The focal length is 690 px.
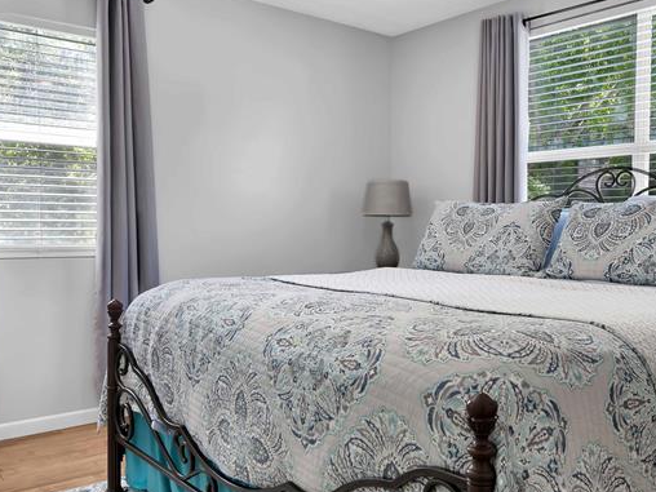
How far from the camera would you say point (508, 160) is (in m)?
4.08

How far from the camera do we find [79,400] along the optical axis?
3.88m

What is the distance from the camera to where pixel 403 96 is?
5.03 meters

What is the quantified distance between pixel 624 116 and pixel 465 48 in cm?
130

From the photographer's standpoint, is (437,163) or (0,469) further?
(437,163)

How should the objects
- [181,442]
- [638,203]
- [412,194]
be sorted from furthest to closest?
[412,194] > [638,203] > [181,442]

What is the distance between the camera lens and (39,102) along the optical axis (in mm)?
3755

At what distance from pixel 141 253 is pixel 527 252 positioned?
209 cm

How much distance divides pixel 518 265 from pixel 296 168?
2.03 meters

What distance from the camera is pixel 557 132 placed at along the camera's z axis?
3.96 metres

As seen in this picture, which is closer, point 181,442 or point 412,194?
point 181,442

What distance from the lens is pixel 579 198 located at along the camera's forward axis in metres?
3.77

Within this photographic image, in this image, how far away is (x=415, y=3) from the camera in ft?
14.3

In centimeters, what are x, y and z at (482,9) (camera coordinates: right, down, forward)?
(102, -155, 438)

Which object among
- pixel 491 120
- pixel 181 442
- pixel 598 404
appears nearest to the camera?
pixel 598 404

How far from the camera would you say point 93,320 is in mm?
3862

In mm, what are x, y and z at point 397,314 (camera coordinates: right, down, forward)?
(195, 187, 1876)

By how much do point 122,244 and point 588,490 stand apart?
2.99 m

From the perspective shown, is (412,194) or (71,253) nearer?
(71,253)

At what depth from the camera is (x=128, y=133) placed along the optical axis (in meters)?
3.83

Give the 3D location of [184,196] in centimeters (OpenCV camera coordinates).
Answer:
(-83, -29, 420)

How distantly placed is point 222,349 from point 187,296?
0.47m

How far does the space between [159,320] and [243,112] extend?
7.22 feet
